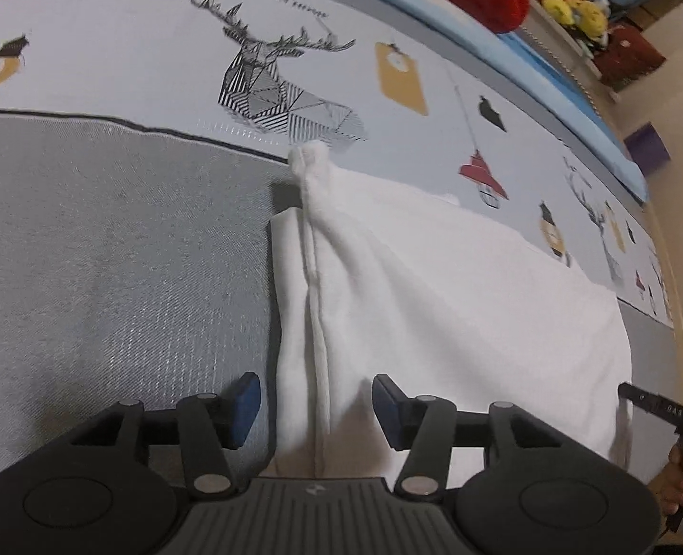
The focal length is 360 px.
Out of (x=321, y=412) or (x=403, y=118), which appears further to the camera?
(x=403, y=118)

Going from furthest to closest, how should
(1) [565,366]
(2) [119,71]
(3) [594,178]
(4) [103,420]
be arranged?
1. (3) [594,178]
2. (1) [565,366]
3. (2) [119,71]
4. (4) [103,420]

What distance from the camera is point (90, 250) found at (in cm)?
12.9

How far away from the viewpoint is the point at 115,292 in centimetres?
13.0

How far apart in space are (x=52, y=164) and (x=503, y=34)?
988mm

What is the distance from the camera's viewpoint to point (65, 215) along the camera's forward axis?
126mm

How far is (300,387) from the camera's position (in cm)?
14.2

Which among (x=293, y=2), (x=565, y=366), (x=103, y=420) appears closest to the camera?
(x=103, y=420)

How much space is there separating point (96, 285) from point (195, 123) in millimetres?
109

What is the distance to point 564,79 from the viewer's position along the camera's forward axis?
2.971ft

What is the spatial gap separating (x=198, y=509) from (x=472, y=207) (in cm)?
28.5

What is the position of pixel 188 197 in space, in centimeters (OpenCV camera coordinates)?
(-7.5, -4.1, 16.2)

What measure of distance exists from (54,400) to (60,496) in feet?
0.293

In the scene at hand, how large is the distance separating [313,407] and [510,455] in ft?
0.307

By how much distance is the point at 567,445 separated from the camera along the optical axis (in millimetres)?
65

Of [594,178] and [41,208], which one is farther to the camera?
[594,178]

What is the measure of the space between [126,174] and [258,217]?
7.4cm

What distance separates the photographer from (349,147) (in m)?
0.230

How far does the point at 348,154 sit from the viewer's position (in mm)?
227

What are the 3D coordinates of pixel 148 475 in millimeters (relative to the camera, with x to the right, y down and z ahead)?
(-37, 38, 53)

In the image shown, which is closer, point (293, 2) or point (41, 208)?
point (41, 208)

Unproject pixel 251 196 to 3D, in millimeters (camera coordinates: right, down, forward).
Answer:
(-47, -44, 180)

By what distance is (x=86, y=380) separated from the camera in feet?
0.367
